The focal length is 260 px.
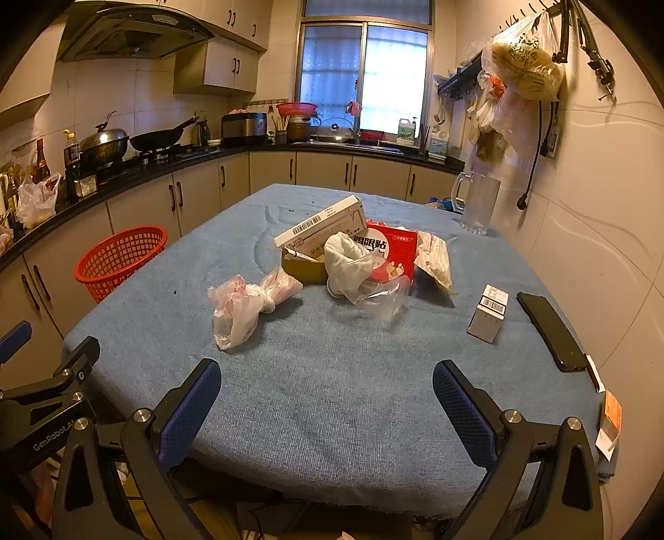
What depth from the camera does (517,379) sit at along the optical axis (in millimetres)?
201

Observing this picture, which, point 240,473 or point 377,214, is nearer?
point 240,473

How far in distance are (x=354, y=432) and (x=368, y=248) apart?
8.99 inches

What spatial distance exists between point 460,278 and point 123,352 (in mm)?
455

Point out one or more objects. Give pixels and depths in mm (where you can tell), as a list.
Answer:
- crumpled pink plastic bag (245, 305): 207 mm
- red mesh plastic basket (120, 259)

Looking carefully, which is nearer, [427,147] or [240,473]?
[240,473]

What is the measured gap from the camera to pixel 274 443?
0.148m

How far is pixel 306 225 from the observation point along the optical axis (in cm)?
29.1

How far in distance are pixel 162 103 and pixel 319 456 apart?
199.2cm

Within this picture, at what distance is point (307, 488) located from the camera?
128 millimetres

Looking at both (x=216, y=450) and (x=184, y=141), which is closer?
(x=216, y=450)

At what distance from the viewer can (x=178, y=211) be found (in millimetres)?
1048

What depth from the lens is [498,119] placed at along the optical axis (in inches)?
21.66

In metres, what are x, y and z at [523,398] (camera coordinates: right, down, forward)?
(0.197, 0.112, 0.179)

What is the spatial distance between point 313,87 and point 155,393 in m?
2.441

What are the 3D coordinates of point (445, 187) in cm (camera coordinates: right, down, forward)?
(75.3, -62.3, 140.2)

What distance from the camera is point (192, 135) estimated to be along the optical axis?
149.6 cm

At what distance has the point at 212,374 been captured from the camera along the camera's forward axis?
9.4 centimetres
